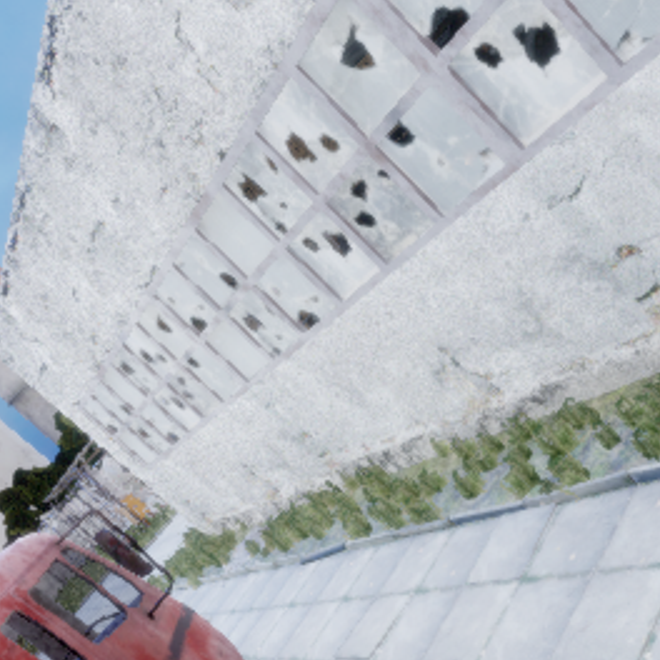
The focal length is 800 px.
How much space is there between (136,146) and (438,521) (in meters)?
6.57

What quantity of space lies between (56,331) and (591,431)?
13014 mm

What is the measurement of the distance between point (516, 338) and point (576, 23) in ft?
12.6

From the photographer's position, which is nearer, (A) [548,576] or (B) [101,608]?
(A) [548,576]

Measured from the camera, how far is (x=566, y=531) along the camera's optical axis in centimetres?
753

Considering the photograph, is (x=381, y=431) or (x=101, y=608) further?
(x=101, y=608)

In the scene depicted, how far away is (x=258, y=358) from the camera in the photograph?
25046 millimetres

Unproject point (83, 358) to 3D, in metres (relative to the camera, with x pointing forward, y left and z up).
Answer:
(18.36, 5.51, -0.76)

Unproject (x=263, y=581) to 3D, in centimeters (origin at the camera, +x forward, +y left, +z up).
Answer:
(1489, 124, -485)

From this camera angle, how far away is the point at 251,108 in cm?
963

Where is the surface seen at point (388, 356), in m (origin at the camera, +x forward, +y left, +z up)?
(11.35, -0.86, -0.43)

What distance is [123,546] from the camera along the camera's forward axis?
20.4 ft

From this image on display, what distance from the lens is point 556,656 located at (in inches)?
240

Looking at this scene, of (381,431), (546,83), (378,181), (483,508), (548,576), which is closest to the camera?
(548,576)

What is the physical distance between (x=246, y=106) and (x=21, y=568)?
5915 mm

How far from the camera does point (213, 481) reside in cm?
1906

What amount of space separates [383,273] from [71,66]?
4.99 metres

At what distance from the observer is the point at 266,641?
1210 centimetres

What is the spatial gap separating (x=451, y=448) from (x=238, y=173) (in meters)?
17.9

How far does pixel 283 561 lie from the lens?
1441 centimetres

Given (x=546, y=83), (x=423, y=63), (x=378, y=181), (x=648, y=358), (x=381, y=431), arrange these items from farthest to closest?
1. (x=378, y=181)
2. (x=546, y=83)
3. (x=381, y=431)
4. (x=648, y=358)
5. (x=423, y=63)

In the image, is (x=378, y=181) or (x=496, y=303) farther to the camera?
(x=378, y=181)

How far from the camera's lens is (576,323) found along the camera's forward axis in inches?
347
